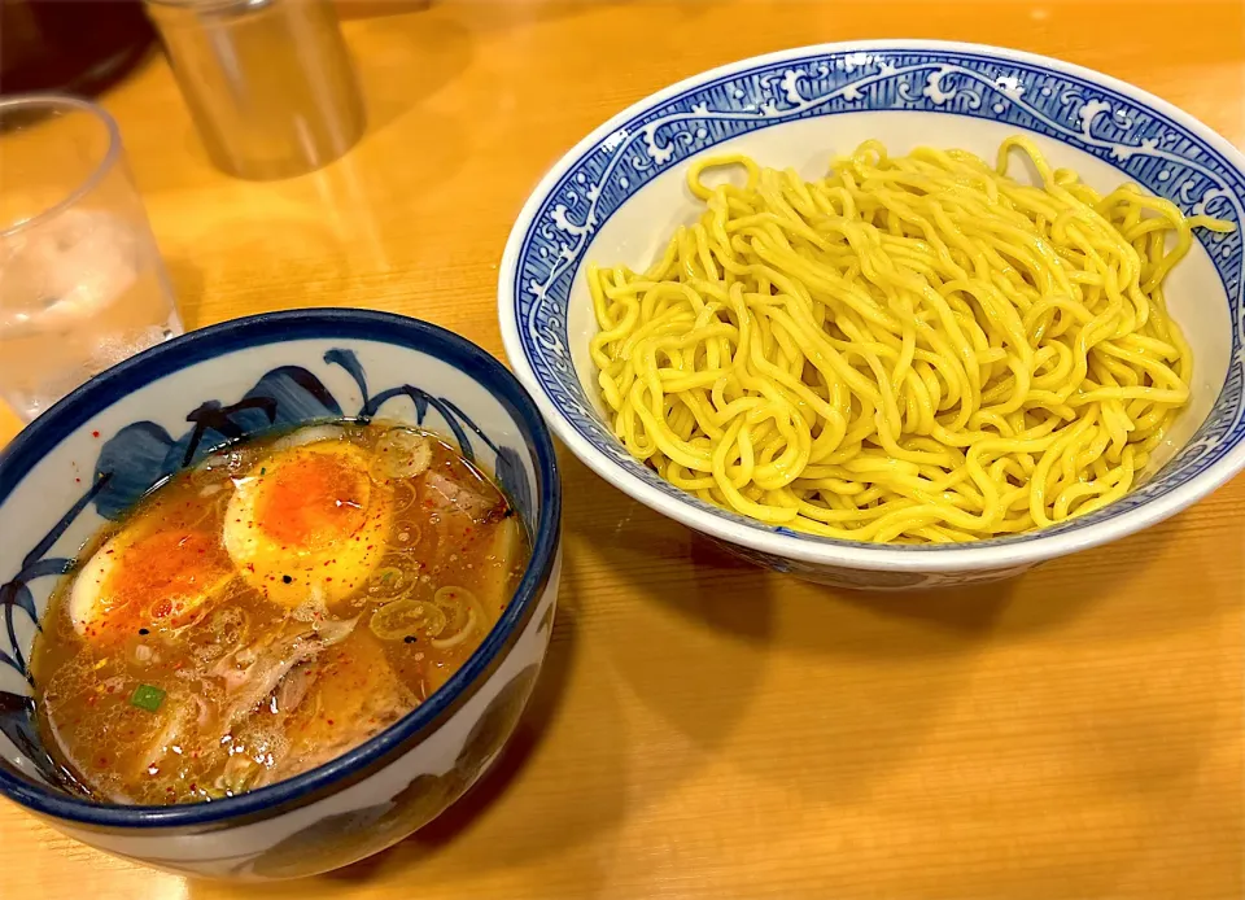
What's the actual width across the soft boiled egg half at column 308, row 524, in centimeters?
Approx. 4.4 cm.

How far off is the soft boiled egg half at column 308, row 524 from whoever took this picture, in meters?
Approx. 0.350 m.

